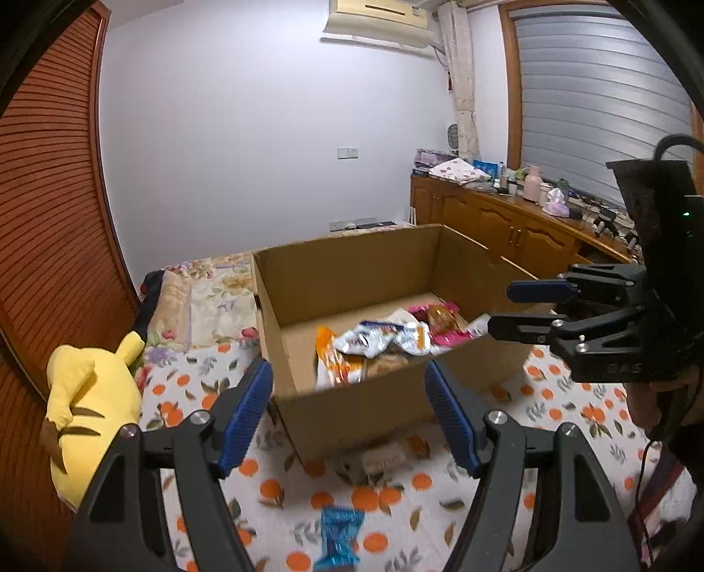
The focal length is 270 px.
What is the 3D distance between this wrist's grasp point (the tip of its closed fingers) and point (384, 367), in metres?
0.178

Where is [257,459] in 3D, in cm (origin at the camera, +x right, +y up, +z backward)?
(-9.1, -16.4, -21.8)

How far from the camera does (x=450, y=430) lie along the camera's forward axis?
0.080 meters

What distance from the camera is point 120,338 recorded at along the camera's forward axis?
0.727m

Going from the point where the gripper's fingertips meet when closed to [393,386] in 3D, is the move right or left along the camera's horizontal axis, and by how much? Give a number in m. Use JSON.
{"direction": "right", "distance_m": 0.031}

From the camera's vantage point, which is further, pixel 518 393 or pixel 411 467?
pixel 518 393

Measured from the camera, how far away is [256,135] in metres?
1.592

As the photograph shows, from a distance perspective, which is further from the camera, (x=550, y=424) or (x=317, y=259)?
(x=317, y=259)

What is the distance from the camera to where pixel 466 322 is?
0.392 m

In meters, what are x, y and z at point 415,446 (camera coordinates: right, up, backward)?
(0.065, -0.153, -0.231)

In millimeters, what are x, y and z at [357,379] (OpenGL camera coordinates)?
(5, -54, -161)

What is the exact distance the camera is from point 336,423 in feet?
0.604

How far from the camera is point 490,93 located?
4.753 feet

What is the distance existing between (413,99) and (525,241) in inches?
59.63

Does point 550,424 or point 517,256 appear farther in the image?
point 517,256

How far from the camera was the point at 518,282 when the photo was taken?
0.616ft

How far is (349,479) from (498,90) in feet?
7.670

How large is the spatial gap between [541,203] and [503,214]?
287 mm

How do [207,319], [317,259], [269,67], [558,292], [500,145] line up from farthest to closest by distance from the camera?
[500,145] > [269,67] > [207,319] > [317,259] > [558,292]

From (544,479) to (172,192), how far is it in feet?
7.035

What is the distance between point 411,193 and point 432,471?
232.3cm

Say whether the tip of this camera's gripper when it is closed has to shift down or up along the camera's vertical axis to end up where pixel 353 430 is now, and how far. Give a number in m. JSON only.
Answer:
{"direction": "down", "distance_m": 0.077}

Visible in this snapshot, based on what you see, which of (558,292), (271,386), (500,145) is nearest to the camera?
(271,386)

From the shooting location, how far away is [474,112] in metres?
1.641

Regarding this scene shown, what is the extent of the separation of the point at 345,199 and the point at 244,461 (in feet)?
6.871

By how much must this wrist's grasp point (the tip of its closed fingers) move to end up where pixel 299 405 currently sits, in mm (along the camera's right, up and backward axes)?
(-31, -37, -27)

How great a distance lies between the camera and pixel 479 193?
1.524 m
